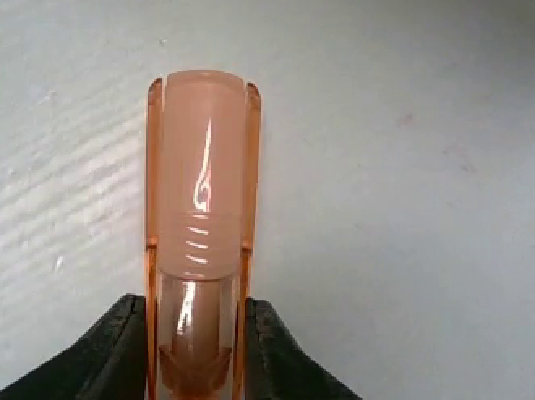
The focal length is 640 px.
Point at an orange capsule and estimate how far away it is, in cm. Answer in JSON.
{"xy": [205, 112], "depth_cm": 14.8}
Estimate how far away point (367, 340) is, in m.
0.165
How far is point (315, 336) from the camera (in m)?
0.163
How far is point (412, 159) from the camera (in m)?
0.171
